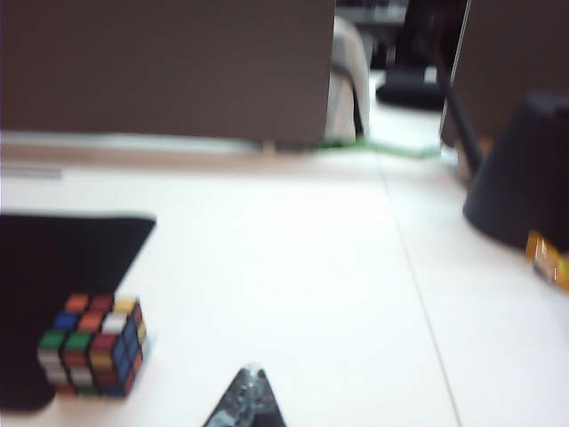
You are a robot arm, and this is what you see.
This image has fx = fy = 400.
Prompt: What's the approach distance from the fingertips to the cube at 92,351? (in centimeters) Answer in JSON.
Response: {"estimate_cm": 13.1}

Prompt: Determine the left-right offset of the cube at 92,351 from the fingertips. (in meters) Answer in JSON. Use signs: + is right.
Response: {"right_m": -0.135}

